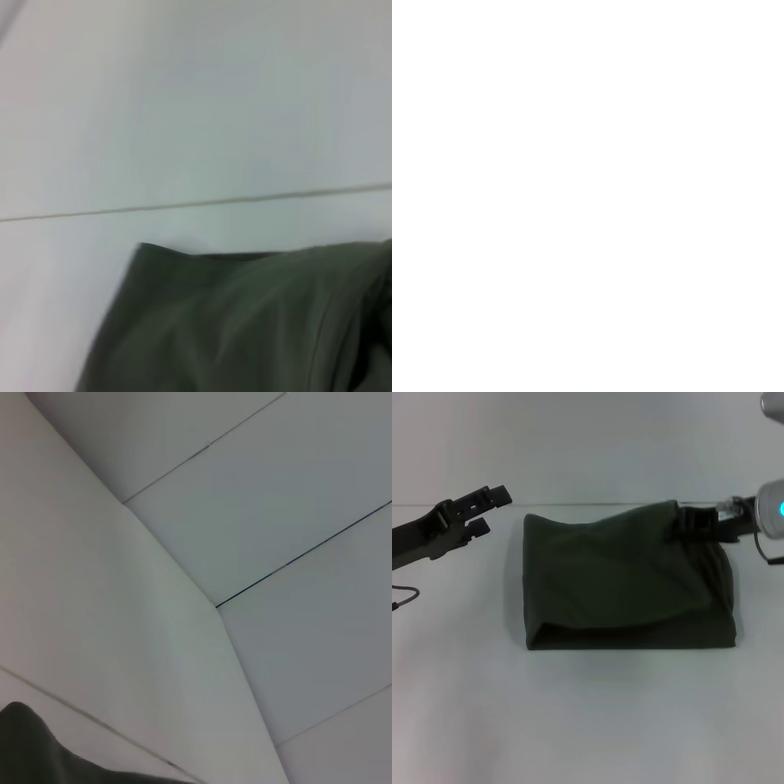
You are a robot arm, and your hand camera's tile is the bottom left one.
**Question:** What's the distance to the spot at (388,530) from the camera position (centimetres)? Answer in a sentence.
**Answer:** It's about 107.4cm away.

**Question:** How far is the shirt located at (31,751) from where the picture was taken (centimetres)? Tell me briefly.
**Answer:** About 28.2cm from the camera.

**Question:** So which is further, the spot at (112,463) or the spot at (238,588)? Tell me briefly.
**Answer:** Farther: the spot at (238,588)

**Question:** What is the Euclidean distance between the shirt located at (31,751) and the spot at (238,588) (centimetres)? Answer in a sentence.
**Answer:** That's roughly 93.2cm.

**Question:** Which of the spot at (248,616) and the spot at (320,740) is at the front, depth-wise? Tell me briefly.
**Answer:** The spot at (320,740).

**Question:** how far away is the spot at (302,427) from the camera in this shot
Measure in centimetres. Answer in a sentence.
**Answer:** It's 93.1cm away.

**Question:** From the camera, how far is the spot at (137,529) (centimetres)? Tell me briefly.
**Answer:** Maybe 92.8cm.

